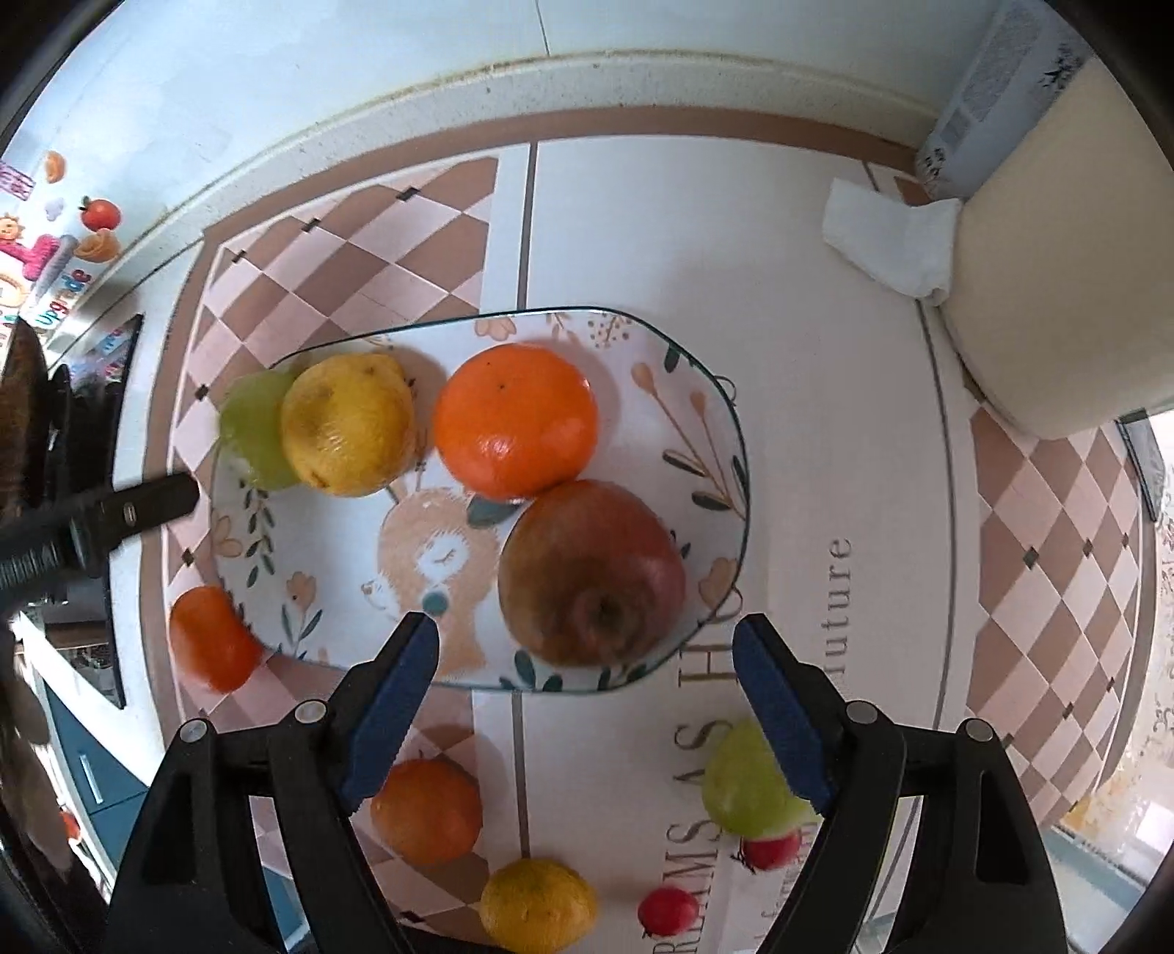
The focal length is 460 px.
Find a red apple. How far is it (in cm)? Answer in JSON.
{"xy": [591, 573], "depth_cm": 13.0}
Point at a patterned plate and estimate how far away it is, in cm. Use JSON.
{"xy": [331, 588], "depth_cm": 20.3}
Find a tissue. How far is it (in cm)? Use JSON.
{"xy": [892, 246], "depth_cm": 18.4}
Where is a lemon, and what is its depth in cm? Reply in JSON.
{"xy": [349, 426], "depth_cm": 15.1}
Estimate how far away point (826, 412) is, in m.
0.193
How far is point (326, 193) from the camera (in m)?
0.243
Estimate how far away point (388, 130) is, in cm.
22.1
